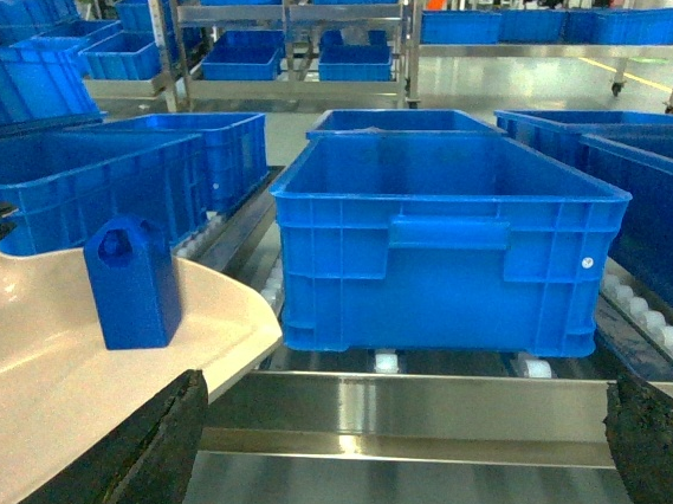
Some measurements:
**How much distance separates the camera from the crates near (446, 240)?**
about 0.405 metres

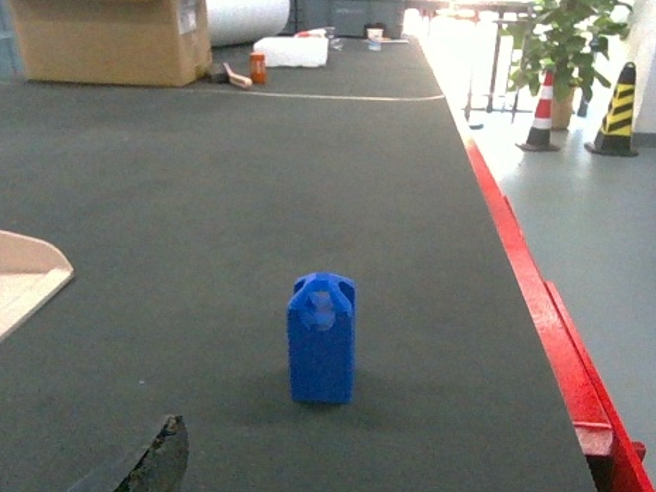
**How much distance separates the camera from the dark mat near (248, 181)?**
about 0.893 metres

